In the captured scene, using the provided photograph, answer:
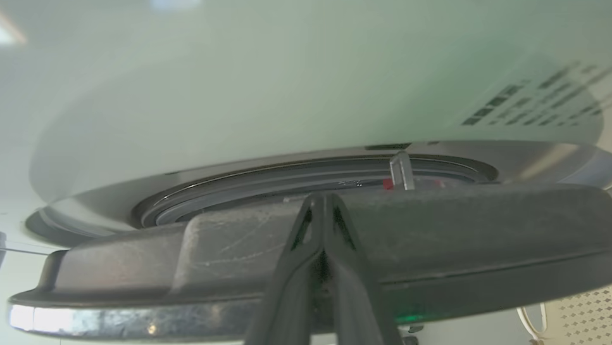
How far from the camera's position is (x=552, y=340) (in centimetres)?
41.0

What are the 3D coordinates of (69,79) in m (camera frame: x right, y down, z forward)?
(-0.056, -0.022, 0.076)

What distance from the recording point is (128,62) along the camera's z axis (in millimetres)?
73

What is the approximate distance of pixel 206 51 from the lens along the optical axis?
0.071m

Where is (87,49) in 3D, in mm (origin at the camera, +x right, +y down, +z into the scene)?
(-47, -26, 68)

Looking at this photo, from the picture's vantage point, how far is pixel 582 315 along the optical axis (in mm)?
415

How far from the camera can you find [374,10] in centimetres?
6.3

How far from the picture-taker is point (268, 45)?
71 mm

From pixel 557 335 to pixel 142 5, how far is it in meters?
0.586

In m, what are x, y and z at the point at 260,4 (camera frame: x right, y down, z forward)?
(-0.008, -0.031, 0.060)

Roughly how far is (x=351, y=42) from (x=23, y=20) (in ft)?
0.212

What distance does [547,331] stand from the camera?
413 millimetres

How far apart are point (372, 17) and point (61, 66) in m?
0.069

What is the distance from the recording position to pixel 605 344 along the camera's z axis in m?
0.391

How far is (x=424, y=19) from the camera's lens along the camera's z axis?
0.065 m
